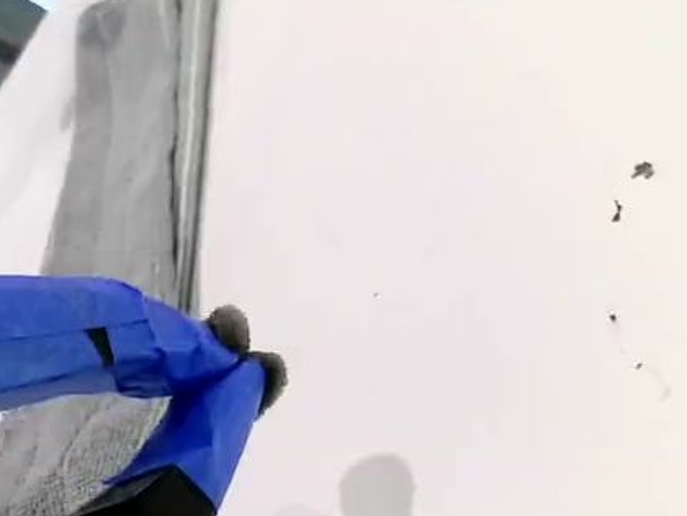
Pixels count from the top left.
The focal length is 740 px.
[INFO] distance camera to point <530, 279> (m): 0.163
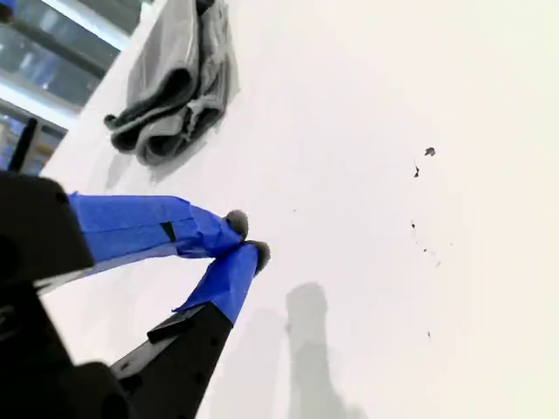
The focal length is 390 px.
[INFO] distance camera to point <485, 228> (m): 0.128
